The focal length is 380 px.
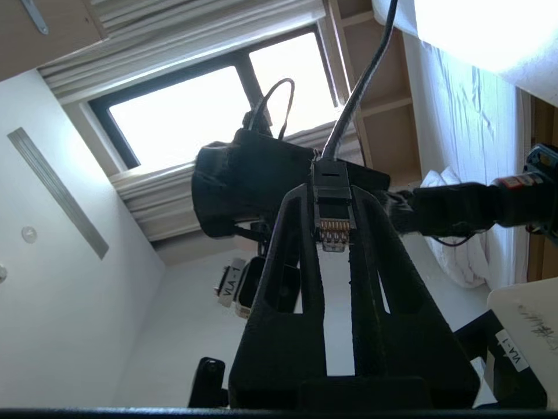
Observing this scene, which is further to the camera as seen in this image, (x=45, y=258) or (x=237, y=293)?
(x=45, y=258)

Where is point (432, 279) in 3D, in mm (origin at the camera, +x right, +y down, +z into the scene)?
(906, 410, 2176)

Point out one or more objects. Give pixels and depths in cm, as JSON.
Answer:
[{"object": "plug", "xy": [331, 210], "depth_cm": 10.3}]

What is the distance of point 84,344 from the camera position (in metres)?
2.078

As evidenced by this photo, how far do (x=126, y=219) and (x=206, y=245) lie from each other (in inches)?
24.67

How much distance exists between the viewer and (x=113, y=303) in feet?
7.840

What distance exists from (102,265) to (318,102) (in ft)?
5.838

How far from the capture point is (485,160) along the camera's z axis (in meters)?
1.512

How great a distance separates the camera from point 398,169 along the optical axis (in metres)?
2.706

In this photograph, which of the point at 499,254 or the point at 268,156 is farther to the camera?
the point at 499,254

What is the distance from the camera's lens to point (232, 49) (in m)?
2.421

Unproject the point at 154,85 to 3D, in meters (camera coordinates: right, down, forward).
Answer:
(-0.840, -0.836, 2.588)

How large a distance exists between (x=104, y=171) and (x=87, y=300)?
0.986m

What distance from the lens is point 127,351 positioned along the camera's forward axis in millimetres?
2380

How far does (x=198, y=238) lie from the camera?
302.8cm

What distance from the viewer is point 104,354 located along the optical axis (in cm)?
219.3

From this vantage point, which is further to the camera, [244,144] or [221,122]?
[221,122]

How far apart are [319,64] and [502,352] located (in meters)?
2.456
